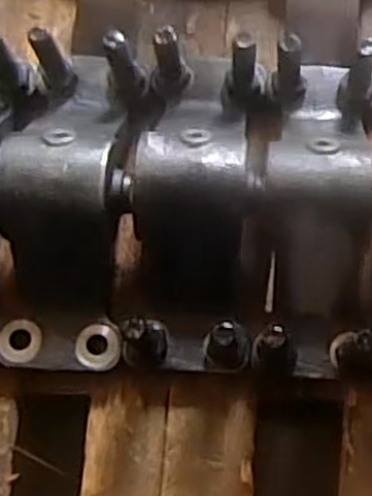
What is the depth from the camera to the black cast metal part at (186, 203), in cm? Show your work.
Edge pixels: (170, 31), (156, 314)
Real size across the line of sight: about 18.9 cm
Size in pixels = sqrt((170 - 156)^2 + (314 - 31)^2) = 283 px
Focal length: about 760 px
Depth = focal length * real size / size in pixels = 760 * 18.9 / 283 = 50.8 cm
